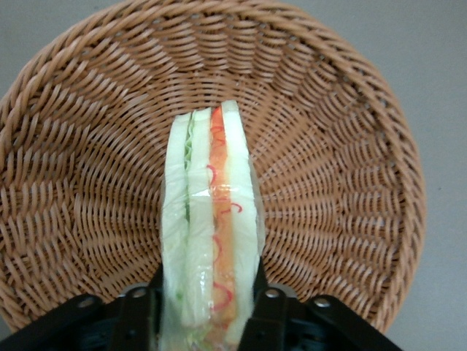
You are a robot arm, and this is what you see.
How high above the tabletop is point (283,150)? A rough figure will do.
2 cm
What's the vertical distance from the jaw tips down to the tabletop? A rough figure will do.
8 cm
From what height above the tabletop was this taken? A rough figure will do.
24 cm
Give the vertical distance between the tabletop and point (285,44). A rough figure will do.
5 cm
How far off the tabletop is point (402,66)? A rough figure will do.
0 cm
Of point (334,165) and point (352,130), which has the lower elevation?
point (334,165)
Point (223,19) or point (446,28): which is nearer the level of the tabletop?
point (446,28)
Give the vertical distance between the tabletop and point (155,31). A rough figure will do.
5 cm
